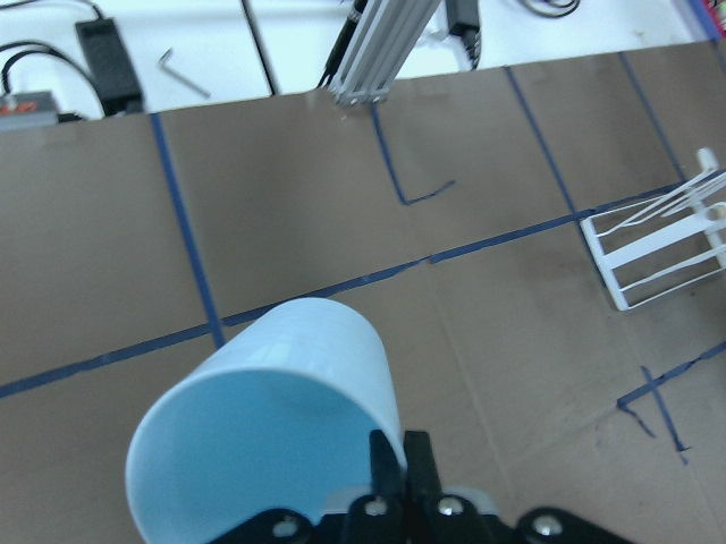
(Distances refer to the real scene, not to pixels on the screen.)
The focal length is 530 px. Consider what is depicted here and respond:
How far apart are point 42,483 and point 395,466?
1.356 feet

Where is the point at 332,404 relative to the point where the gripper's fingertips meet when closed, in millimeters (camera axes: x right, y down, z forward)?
(-26, -6, 49)

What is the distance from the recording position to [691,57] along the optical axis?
3.011 feet

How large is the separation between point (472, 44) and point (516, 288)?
423mm

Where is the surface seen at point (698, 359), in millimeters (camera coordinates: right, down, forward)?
(450, 116, 711)

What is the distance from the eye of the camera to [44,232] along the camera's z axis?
0.48 metres

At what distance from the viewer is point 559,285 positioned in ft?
2.19

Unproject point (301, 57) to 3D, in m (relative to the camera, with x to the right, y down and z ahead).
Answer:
(-0.089, -0.300, 0.726)

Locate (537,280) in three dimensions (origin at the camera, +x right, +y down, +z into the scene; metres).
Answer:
(0.214, 0.008, 0.658)

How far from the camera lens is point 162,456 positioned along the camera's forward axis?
6.33 inches

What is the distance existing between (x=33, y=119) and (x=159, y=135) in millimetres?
118

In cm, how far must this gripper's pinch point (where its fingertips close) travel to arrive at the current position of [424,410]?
40.6

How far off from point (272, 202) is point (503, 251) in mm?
289

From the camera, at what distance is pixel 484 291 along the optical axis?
626 mm

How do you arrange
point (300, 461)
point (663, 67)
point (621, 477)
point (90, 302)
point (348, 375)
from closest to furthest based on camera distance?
1. point (348, 375)
2. point (300, 461)
3. point (90, 302)
4. point (621, 477)
5. point (663, 67)

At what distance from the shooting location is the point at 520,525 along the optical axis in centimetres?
10.7

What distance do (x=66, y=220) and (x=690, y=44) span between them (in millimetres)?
1024

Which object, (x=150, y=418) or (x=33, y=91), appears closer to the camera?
(x=150, y=418)

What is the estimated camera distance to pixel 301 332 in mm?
171

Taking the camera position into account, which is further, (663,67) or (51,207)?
(663,67)

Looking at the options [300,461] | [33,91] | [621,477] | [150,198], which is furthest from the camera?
[621,477]

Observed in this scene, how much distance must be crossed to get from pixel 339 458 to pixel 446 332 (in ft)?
1.36

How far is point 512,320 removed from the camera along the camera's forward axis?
62.7cm

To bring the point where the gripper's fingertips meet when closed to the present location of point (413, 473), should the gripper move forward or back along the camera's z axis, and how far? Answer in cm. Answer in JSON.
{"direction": "back", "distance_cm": 2.9}

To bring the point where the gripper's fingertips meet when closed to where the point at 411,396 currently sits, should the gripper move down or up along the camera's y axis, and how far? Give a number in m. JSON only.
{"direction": "down", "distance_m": 0.071}

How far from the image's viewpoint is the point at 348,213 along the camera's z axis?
59.6 centimetres

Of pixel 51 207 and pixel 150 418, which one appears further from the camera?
pixel 51 207
